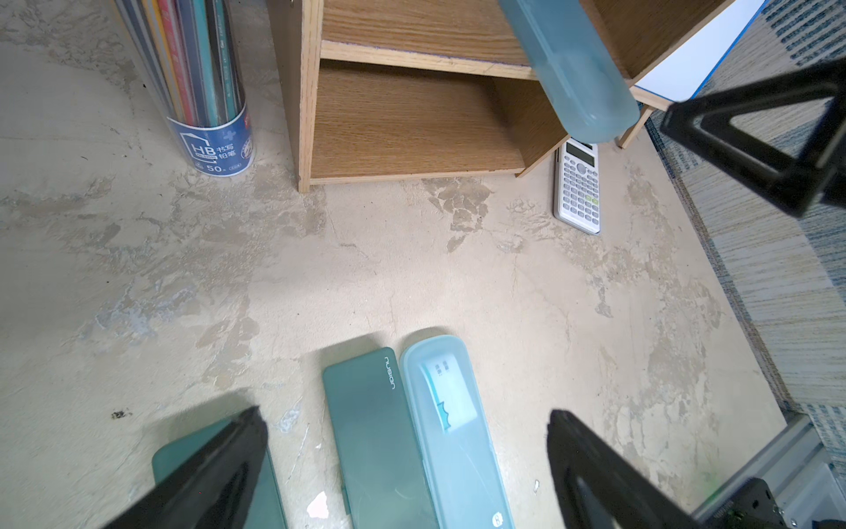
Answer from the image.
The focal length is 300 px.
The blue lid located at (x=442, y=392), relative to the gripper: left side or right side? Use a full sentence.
The blue lid located at (x=442, y=392) is positioned to the gripper's right.
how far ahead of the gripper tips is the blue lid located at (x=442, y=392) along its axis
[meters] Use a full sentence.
The forward distance from the fingertips along the tool axis to the blue lid located at (x=442, y=392) is 0.141m.
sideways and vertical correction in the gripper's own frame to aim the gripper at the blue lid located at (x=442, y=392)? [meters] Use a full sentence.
The alignment correction needed for the blue lid located at (x=442, y=392) in the tool frame is 0.032m to the right and 0.154m down.
